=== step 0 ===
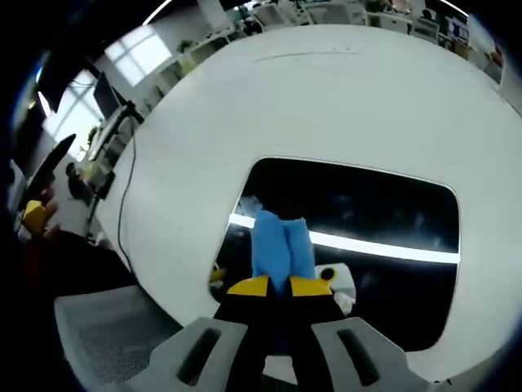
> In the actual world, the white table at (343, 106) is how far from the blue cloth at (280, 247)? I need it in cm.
20.0 centimeters
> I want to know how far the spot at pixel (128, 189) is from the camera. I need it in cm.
30.0 centimeters
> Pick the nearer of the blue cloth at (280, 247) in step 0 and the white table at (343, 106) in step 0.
the blue cloth
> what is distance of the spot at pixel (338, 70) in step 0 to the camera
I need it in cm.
24.1 centimeters
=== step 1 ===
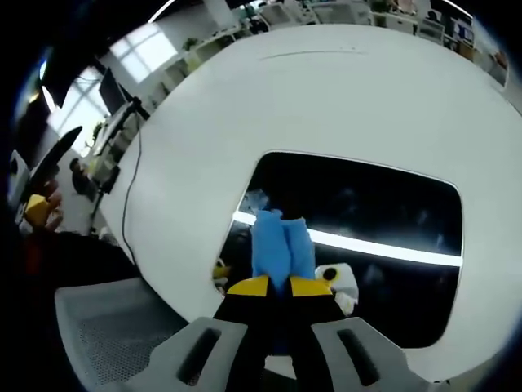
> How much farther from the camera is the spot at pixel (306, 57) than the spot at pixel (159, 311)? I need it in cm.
14.9 centimeters
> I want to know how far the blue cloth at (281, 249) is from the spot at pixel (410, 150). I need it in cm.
17.1 centimeters
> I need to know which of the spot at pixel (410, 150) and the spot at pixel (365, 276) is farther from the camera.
the spot at pixel (410, 150)
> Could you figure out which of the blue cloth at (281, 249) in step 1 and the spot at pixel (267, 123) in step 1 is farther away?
the spot at pixel (267, 123) in step 1
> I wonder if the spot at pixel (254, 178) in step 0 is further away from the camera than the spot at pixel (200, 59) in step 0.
no
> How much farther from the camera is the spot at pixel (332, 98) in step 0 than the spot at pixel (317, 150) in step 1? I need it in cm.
3.2 centimeters
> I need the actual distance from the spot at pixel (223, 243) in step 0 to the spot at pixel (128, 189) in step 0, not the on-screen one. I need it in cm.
32.4 centimeters
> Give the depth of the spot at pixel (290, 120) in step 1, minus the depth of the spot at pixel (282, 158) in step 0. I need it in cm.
3.0 centimeters
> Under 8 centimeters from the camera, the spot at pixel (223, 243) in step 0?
no
